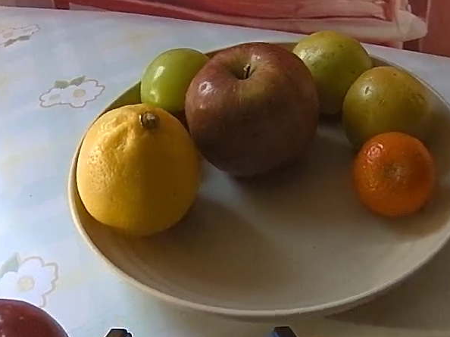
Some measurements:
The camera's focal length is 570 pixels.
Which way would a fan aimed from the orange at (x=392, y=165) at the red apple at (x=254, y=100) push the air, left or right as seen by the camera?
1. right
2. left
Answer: 2
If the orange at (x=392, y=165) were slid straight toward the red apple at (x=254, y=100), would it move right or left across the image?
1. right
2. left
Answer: 2
